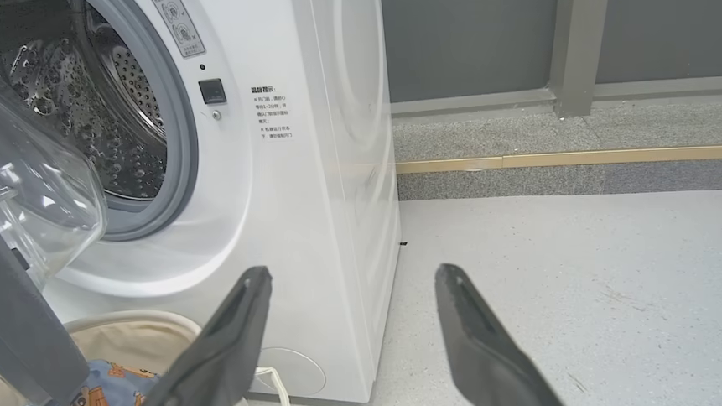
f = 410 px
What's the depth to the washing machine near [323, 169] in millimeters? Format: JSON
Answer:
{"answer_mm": 405}
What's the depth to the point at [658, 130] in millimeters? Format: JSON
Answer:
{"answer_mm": 1032}
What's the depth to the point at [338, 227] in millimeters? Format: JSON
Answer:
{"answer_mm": 446}
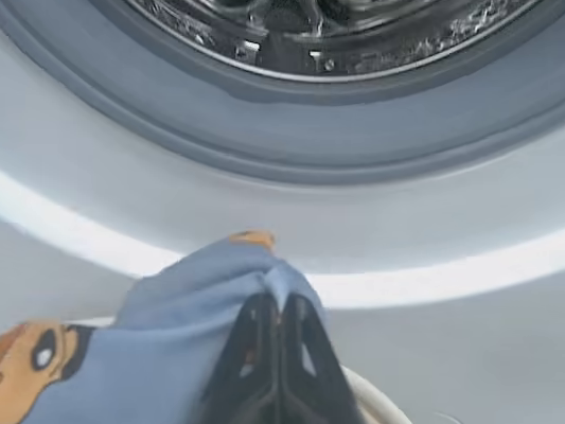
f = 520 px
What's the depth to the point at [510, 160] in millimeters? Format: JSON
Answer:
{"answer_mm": 263}
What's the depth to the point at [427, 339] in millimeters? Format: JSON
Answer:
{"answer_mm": 344}
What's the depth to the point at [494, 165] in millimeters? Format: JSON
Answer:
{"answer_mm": 267}
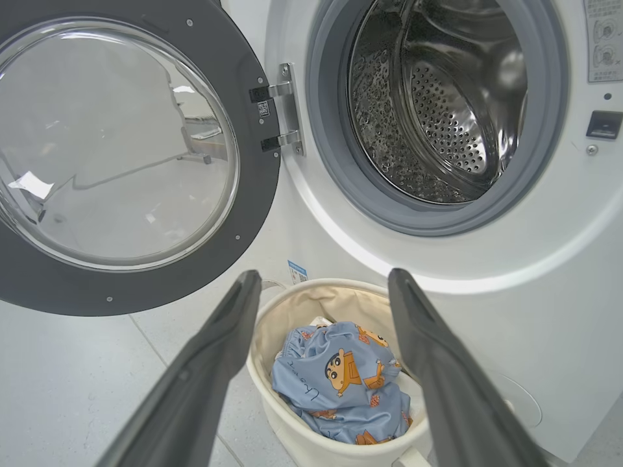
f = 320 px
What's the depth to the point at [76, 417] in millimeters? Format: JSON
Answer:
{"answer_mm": 633}
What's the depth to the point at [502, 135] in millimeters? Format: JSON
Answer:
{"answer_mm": 615}
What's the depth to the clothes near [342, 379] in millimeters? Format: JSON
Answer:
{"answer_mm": 381}
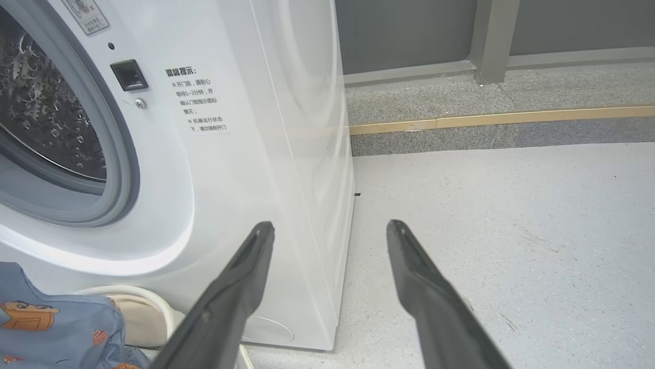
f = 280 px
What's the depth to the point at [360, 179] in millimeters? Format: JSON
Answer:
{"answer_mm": 863}
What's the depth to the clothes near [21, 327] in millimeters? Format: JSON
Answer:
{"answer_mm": 285}
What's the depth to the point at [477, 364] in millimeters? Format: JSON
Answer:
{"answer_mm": 58}
